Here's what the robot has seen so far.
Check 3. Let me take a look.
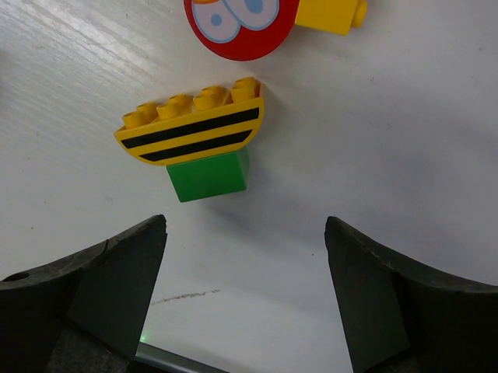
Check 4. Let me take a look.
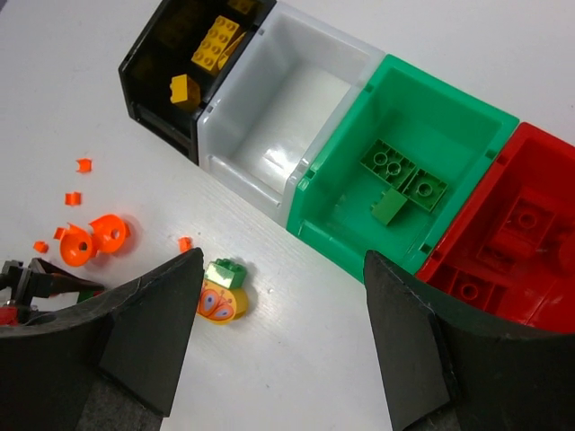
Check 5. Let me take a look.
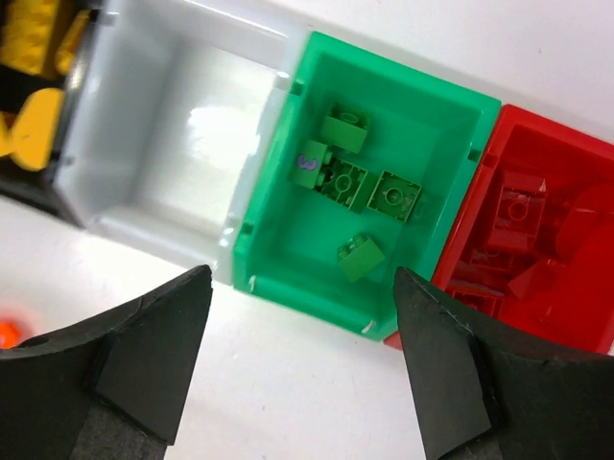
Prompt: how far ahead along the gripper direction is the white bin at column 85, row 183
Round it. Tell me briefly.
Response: Still 10 cm.

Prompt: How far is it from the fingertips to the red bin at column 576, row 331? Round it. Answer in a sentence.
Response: The red bin at column 576, row 331 is 21 cm away.

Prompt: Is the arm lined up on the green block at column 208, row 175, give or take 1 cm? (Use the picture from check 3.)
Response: no

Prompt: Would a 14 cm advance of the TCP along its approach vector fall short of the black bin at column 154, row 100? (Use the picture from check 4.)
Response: yes

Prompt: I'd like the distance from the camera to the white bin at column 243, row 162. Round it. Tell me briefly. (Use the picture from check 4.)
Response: 41 cm or so.

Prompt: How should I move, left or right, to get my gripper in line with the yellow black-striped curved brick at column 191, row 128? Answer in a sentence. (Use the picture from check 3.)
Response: Pretty sure it's left.

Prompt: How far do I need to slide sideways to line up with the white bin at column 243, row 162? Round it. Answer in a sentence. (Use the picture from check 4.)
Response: I'd say 5 cm to the left.

